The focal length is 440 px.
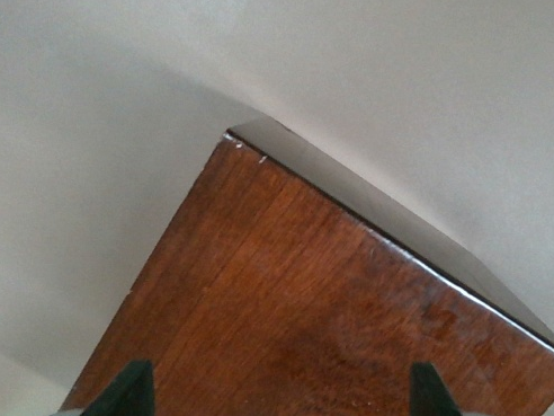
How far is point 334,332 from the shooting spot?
0.258 metres

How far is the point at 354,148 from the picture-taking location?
43.9 centimetres

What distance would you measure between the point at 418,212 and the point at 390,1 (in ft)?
0.678

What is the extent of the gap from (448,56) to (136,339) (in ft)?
1.197

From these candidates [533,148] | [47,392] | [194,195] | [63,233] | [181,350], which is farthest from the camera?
[47,392]

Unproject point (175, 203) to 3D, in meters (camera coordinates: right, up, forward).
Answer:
(-0.107, 0.005, 0.471)

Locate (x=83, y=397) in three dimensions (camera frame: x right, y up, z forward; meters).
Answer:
(-0.123, -0.121, 0.284)

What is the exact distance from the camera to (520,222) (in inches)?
17.29

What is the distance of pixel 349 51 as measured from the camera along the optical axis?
41.8 cm

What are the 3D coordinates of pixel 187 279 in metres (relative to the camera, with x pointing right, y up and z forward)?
(-0.052, -0.042, 0.258)

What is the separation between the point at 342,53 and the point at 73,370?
1.549ft

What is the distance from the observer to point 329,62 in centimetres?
42.3

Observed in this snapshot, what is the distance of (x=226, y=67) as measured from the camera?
0.433 m

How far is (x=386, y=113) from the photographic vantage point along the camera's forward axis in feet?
1.404

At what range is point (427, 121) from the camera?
0.426 m

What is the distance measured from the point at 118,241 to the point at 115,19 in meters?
0.225

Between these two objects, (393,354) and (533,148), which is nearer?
(393,354)

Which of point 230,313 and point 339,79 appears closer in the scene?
point 230,313

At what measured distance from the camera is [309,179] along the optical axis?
0.801 ft

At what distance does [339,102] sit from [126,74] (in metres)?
0.212

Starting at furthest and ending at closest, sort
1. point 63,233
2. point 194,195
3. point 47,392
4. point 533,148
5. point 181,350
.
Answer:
1. point 47,392
2. point 63,233
3. point 533,148
4. point 181,350
5. point 194,195

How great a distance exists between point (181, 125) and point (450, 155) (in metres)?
0.274
